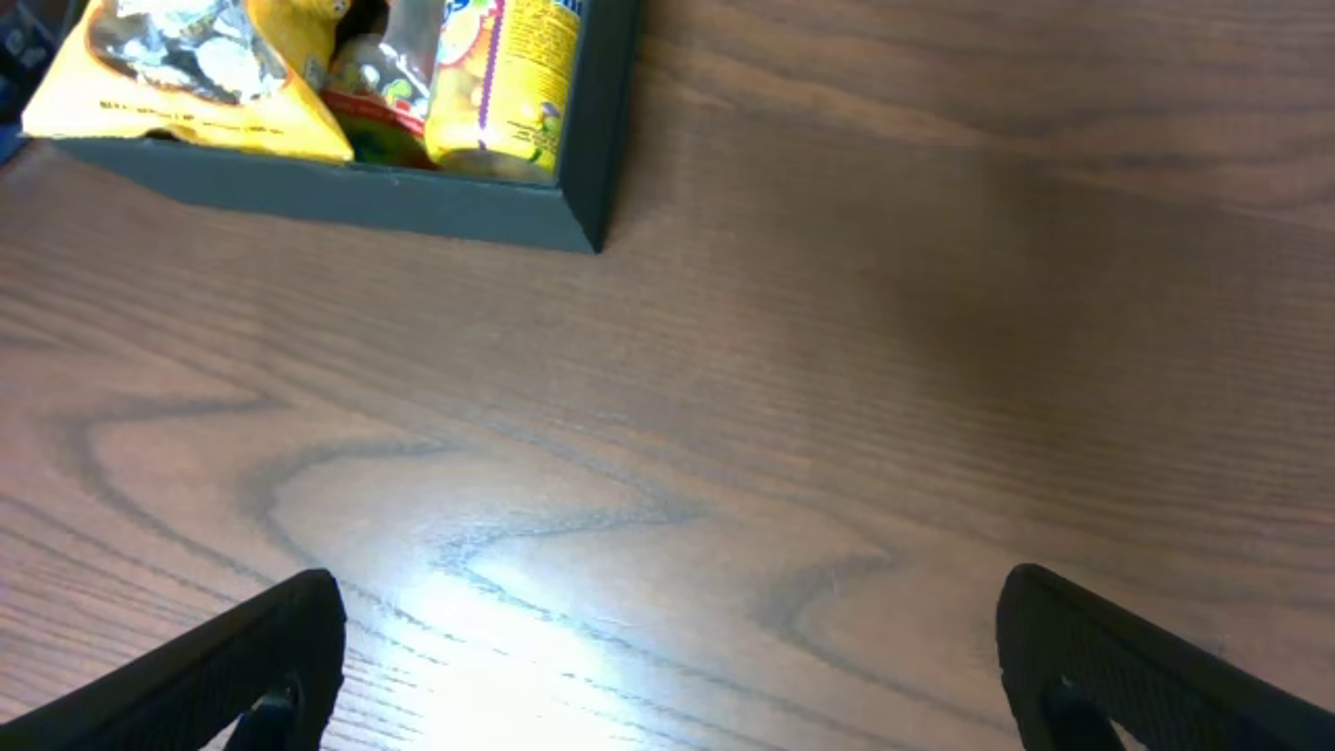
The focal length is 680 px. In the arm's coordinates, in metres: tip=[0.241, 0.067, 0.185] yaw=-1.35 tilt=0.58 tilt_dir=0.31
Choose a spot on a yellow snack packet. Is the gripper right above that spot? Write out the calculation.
Yellow snack packet: pixel (197, 69)
Spot straight below the gripper: (690, 525)
Gap right in the picture: about -0.175 m
Gap up in the picture: about 0.163 m
Picture right, in the arm's axes = (cos(yaw), sin(yaw)) = (cos(-1.35), sin(-1.35)) = (0.219, -0.976)
Picture up, in the arm's axes = (-sin(yaw), cos(yaw)) = (0.976, 0.219)
Move = gap right * picture right + gap up * picture up = -0.175 * (0.219, -0.976) + 0.163 * (0.976, 0.219) = (0.121, 0.206) m
Goal = tip + move = (0.241, 0.067) + (0.121, 0.206) = (0.362, 0.273) m
Length of the move = sqrt(0.121^2 + 0.206^2) = 0.239 m
Lined up (within 0.02 m)? 0.239 >= 0.02, so no
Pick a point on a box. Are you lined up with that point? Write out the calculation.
Box: pixel (349, 195)
Spot straight below the gripper: (690, 525)
Gap right in the picture: about -0.133 m
Gap up in the picture: about 0.128 m
Picture right, in the arm's axes = (cos(yaw), sin(yaw)) = (cos(-1.35), sin(-1.35)) = (0.219, -0.976)
Picture up, in the arm's axes = (-sin(yaw), cos(yaw)) = (0.976, 0.219)
Move = gap right * picture right + gap up * picture up = -0.133 * (0.219, -0.976) + 0.128 * (0.976, 0.219) = (0.096, 0.158) m
Goal = tip + move = (0.241, 0.067) + (0.096, 0.158) = (0.337, 0.225) m
Length of the move = sqrt(0.096^2 + 0.158^2) = 0.185 m
Lined up (within 0.02 m)? 0.185 >= 0.02, so no
